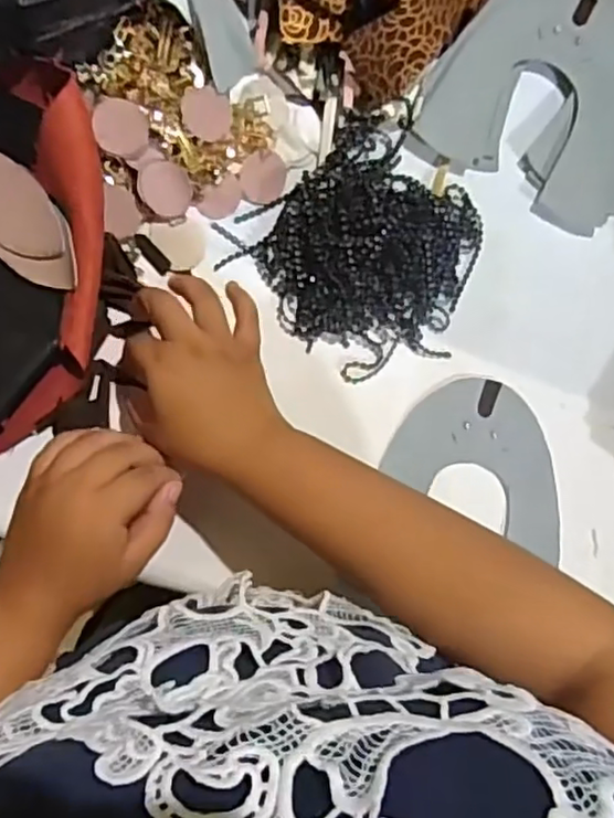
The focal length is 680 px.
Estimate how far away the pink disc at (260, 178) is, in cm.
47.3
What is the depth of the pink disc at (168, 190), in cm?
45.2
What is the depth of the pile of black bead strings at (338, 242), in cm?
47.1
